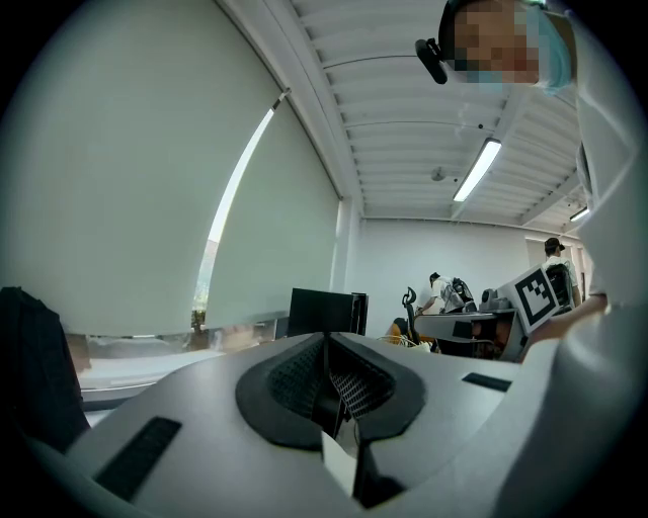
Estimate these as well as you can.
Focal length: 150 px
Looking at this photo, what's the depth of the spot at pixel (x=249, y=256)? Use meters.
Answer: approx. 0.835 meters
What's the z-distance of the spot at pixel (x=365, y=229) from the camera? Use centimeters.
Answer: approx. 330.9 centimeters
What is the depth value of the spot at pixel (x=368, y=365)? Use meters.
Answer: approx. 0.066 meters
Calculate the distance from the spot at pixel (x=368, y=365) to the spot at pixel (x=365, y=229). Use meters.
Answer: approx. 3.428 meters
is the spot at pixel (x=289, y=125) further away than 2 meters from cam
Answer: no
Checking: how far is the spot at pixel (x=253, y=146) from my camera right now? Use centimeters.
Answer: approx. 76.5 centimeters
